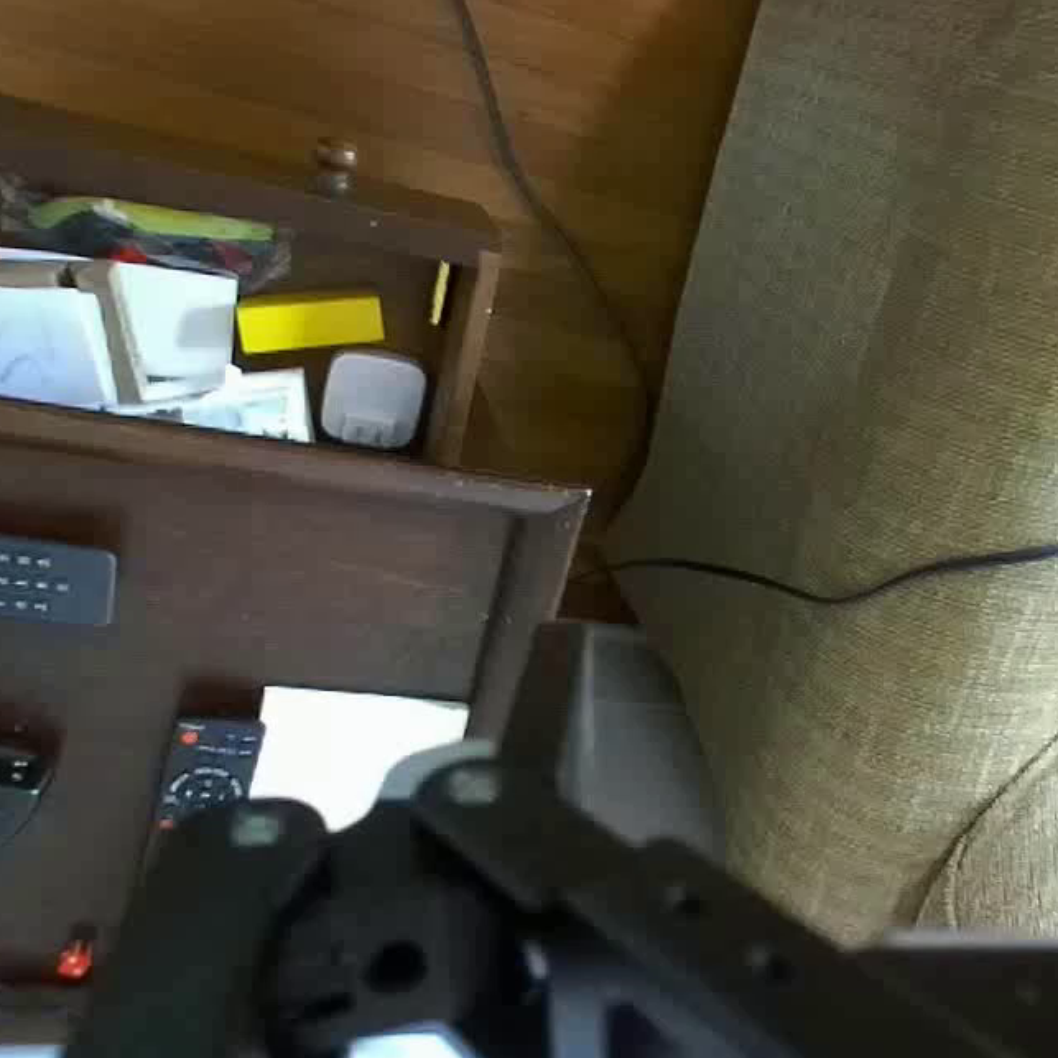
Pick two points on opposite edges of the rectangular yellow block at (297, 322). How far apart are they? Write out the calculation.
Physical span ≈ 8.4 cm
Edges: (237, 328), (382, 314)
Apparent span = √((382 - 237)² + (328 - 314)²) = 146 px
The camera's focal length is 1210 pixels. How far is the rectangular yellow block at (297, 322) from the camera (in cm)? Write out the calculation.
Depth = focal length · physical span / apparent span = 1210 · 8.4 / 146 = 69.6 cm
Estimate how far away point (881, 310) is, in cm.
90.3
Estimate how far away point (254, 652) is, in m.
0.711
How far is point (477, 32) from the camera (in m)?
1.204
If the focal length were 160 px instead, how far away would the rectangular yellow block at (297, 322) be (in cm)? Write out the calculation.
Depth = focal length · physical span / apparent span = 160 · 8.4 / 146 = 9.2 cm
